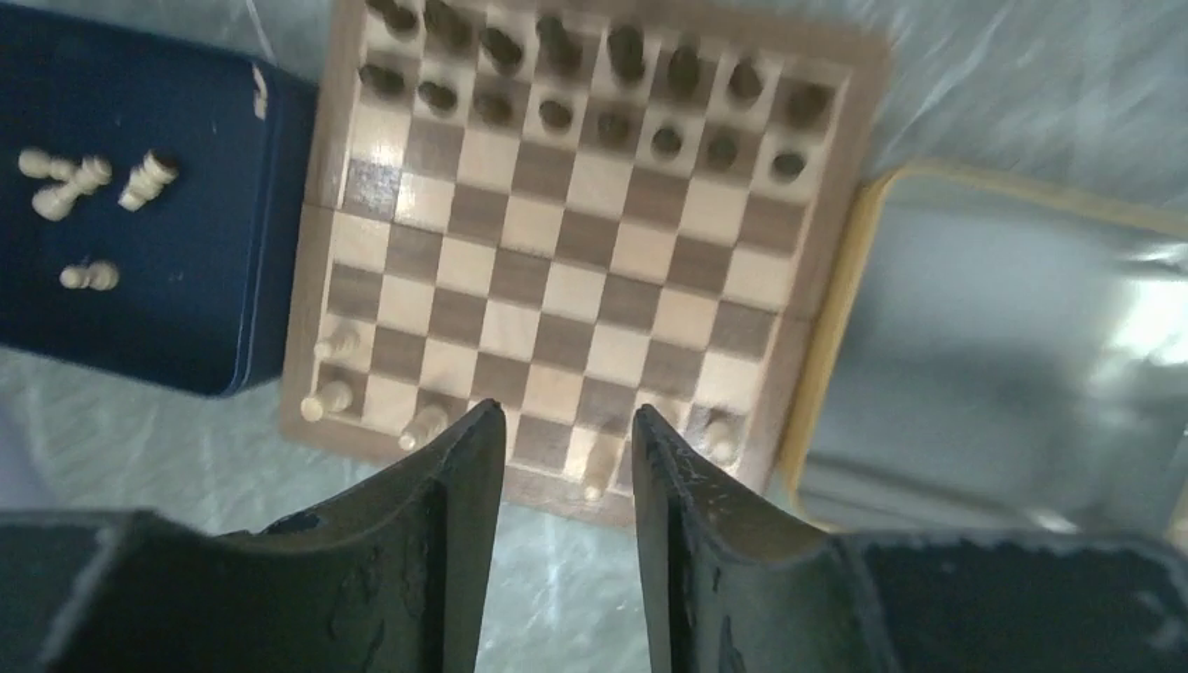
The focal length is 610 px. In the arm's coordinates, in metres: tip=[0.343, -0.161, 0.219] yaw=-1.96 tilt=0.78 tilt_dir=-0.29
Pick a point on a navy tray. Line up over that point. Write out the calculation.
Navy tray: pixel (112, 91)
Where the gripper would land: (614, 334)
Error right in the picture ≈ -0.310 m
Error up in the picture ≈ 0.140 m
Picture right, in the arm's axes = (cos(yaw), sin(yaw)) = (cos(-1.96), sin(-1.96)) = (-0.379, -0.925)
Picture up, in the arm's axes = (-sin(yaw), cos(yaw)) = (0.925, -0.379)
Move = error right × picture right + error up × picture up = -0.310 × (-0.379, -0.925) + 0.140 × (0.925, -0.379) = (0.247, 0.234) m
Target = tip + move = (0.343, -0.161) + (0.247, 0.234) = (0.590, 0.073) m
Distance to move = √(0.247² + 0.234²) = 0.340 m
Lined up to begin with (within 0.02 m)? 0.340 ≥ 0.02, so no
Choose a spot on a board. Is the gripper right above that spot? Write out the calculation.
Board: pixel (570, 274)
Where the gripper would land: (614, 334)
Error right in the picture ≈ -0.023 m
Error up in the picture ≈ 0.033 m
Picture right, in the arm's axes = (cos(yaw), sin(yaw)) = (cos(-1.96), sin(-1.96)) = (-0.379, -0.925)
Picture up, in the arm's axes = (-sin(yaw), cos(yaw)) = (0.925, -0.379)
Move = error right × picture right + error up × picture up = -0.023 × (-0.379, -0.925) + 0.033 × (0.925, -0.379) = (0.039, 0.009) m
Target = tip + move = (0.343, -0.161) + (0.039, 0.009) = (0.382, -0.152) m
Distance to move = √(0.039² + 0.009²) = 0.040 m
Lined up (within 0.02 m)? 0.040 ≥ 0.02, so no
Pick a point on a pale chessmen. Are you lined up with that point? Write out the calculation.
Pale chessmen: pixel (93, 276)
Where the gripper would land: (614, 334)
Error right in the picture ≈ -0.324 m
Error up in the picture ≈ 0.027 m
Picture right, in the arm's axes = (cos(yaw), sin(yaw)) = (cos(-1.96), sin(-1.96)) = (-0.379, -0.925)
Picture up, in the arm's axes = (-sin(yaw), cos(yaw)) = (0.925, -0.379)
Move = error right × picture right + error up × picture up = -0.324 × (-0.379, -0.925) + 0.027 × (0.925, -0.379) = (0.148, 0.289) m
Target = tip + move = (0.343, -0.161) + (0.148, 0.289) = (0.491, 0.128) m
Distance to move = √(0.148² + 0.289²) = 0.325 m
Lined up (within 0.02 m)? 0.325 ≥ 0.02, so no
